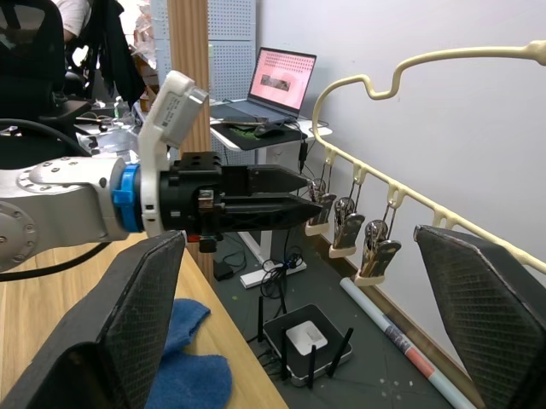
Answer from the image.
Need depth of the surface at (208, 363) from the camera. (in cm) Answer in JSON.
Answer: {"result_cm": 37.4}
depth of the laptop @ (286, 80)
(in cm) Answer in JSON.
Answer: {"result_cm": 142.1}
How far does the laptop @ (286, 80) sit from the surface at (184, 374)? (in cm) Answer in JSON.
Answer: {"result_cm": 128.5}
Need to know the nearer one: the surface at (196, 187) or the surface at (137, 324). Answer in JSON.
Answer: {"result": "surface at (137, 324)"}
In three-dimensional space, how far apart are the surface at (148, 216) and the surface at (312, 331)? (in cm) Answer in JSON.
Answer: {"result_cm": 112.2}
